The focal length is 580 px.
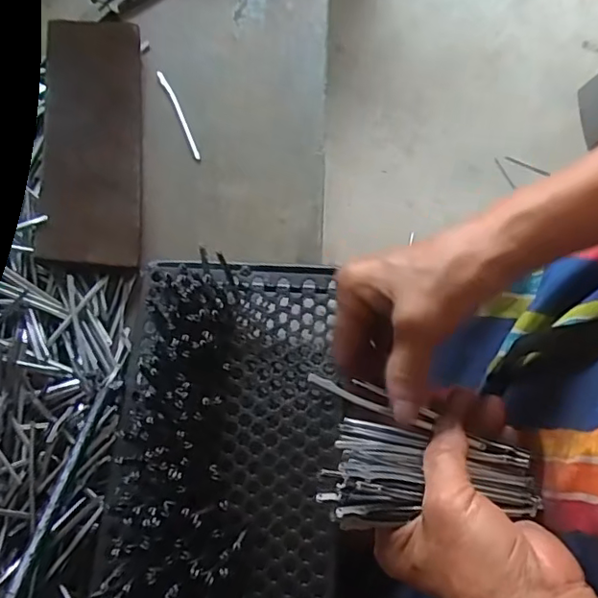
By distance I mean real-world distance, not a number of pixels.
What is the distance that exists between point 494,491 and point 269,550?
13.6 cm

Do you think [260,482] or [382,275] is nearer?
[382,275]

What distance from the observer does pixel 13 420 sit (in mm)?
409

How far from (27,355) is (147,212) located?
158 millimetres

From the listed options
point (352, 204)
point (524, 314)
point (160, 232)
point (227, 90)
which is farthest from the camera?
point (352, 204)

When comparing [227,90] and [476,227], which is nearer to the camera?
[476,227]

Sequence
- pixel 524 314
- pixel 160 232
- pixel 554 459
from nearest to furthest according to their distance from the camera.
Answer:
pixel 554 459 < pixel 524 314 < pixel 160 232

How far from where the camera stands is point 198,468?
0.360 m

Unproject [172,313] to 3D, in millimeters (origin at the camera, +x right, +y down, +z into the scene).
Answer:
(-86, 10, 391)

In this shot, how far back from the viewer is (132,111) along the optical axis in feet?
1.772

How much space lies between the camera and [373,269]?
322 mm

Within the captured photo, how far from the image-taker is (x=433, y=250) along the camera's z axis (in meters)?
0.310

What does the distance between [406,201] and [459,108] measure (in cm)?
24.6

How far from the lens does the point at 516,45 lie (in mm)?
1224

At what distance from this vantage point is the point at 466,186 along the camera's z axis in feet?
3.647

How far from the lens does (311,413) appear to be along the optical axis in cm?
36.9

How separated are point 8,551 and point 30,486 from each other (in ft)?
0.139

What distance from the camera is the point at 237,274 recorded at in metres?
0.402

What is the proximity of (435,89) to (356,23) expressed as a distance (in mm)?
212

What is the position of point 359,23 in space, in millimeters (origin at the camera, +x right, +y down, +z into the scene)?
(125, -568, 1196)

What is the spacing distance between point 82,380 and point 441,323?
0.282 meters

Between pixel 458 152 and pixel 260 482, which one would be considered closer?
pixel 260 482

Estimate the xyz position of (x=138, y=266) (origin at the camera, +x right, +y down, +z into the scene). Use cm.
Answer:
(-13.4, -2.7, 48.3)
